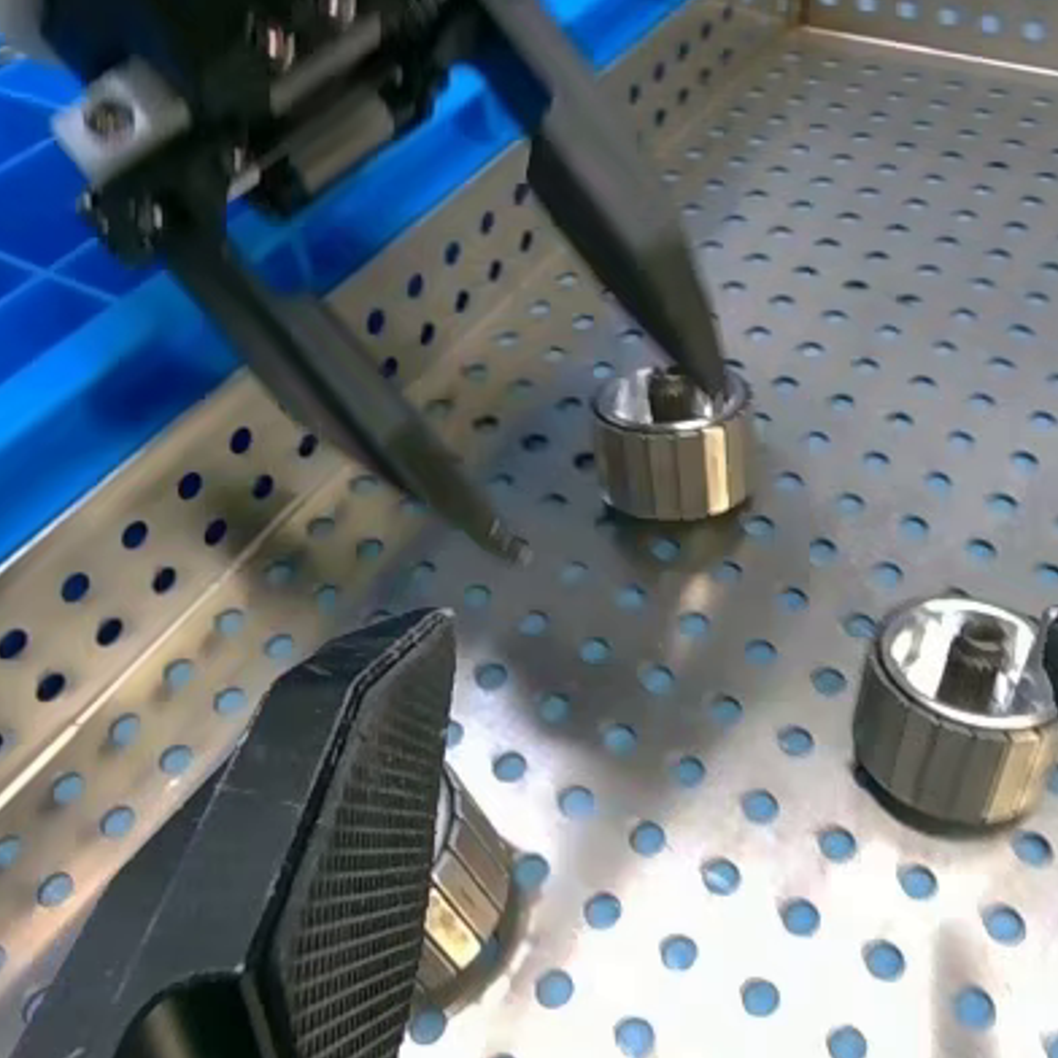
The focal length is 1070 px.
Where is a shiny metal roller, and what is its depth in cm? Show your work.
Location: (676, 449)
Endpoints: (595, 443), (754, 443)
Apparent size = 754 - 595 = 159 px
Actual size ≈ 3.5 cm
Depth = focal length × actual size / apparent size = 1070 × 3.5 / 159 = 23.6 cm
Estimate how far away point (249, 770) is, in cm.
7.0
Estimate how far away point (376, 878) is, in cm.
7.6
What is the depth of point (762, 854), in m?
0.191
